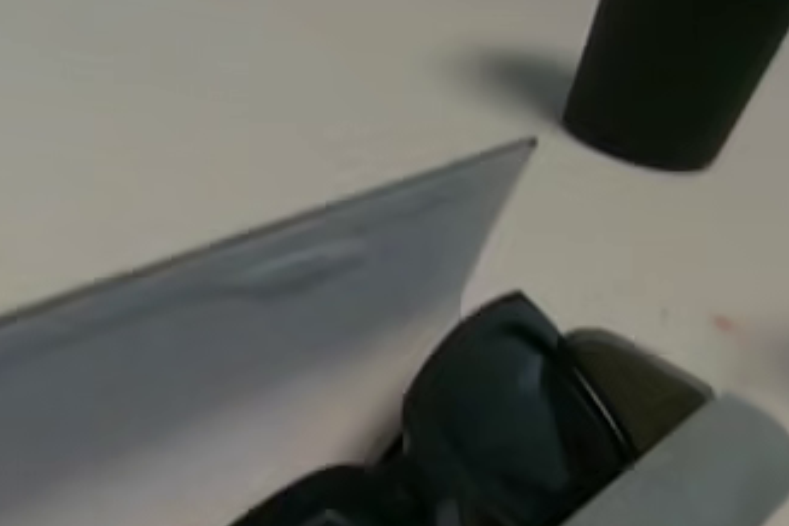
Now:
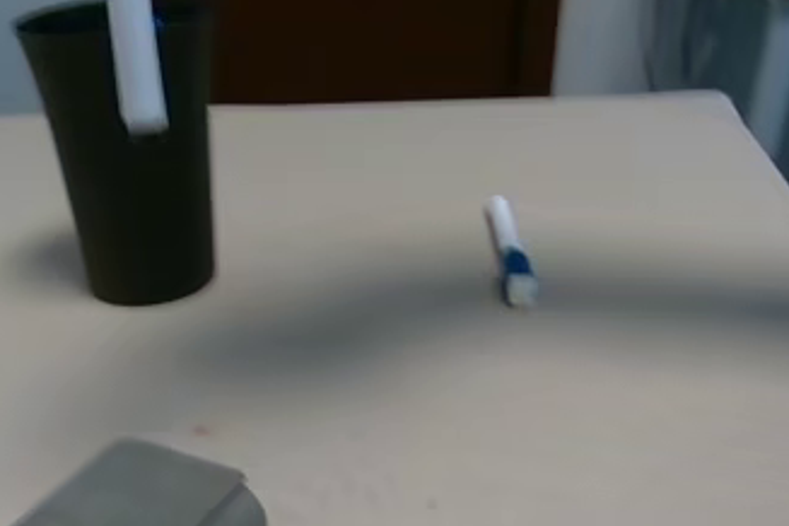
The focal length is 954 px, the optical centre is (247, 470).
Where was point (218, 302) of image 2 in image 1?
[714, 188]
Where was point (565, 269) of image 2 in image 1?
out of view
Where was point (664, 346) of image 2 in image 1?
out of view
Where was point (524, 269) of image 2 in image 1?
out of view
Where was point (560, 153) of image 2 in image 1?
out of view
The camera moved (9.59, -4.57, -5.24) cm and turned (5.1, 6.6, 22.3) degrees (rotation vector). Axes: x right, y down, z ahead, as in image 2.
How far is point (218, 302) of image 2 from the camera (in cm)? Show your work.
Same point in image 1: (714, 188)
Lens distortion: small
With the camera's turn undone = (714, 188) rotated by (-5.1, -6.6, -22.3) degrees = (462, 162)
Disparity in x = 462 - 218 = 244 px
Pixels from centre = 462 - 247 = 215 px
Depth = (focal length * move right - pixels from centre * move ahead) / disparity = (954 * 9.59 - 215 * (-5.24)) / 244 = (9148.86 - (-1126.6)) / 244 = 10275.46 / 244 = 42.1 cm
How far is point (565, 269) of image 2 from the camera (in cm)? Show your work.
Same point in image 1: out of view, so can't triangulate
Depth by eye: about 41.0 cm
